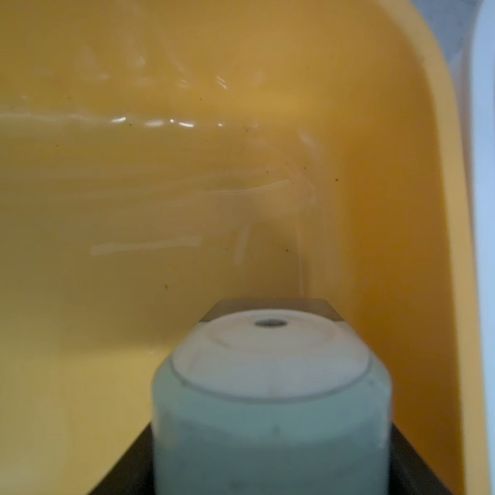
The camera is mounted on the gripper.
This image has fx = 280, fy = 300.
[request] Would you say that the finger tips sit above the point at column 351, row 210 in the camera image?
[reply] no
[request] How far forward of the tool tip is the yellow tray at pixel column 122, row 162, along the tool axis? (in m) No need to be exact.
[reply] 0.07 m
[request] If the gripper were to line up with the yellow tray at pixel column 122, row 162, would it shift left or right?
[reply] left
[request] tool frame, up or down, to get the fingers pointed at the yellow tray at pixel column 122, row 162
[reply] up
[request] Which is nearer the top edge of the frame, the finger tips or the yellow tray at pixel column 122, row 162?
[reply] the yellow tray at pixel column 122, row 162
